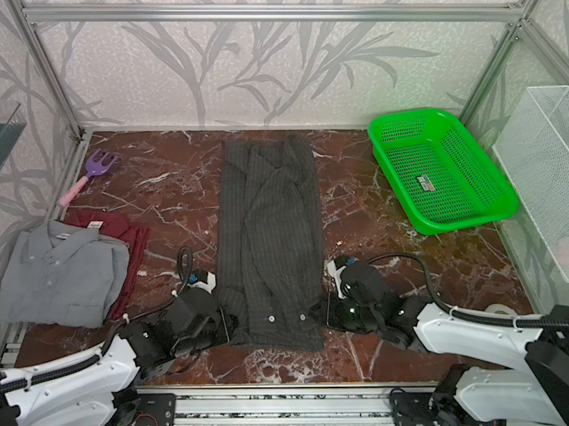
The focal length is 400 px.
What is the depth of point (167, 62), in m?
1.109
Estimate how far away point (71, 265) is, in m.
0.887
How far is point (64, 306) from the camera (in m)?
0.845
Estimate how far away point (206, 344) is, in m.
0.734
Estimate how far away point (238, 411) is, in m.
0.771
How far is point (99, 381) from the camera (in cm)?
54.2
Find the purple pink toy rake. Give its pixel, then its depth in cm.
(99, 166), 114.2 cm
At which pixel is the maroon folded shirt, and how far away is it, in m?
(76, 217), 1.025 m
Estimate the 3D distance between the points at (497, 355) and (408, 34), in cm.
79.9
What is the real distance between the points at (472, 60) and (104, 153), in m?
1.073
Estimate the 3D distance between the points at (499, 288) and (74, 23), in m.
1.208
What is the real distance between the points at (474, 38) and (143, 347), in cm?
106.7
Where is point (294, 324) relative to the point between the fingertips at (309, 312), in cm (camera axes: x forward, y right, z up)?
-0.6, -3.1, -2.4
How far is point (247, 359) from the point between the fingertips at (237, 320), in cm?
7.8
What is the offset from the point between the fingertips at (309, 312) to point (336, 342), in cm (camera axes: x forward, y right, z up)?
-2.3, 5.5, -5.6
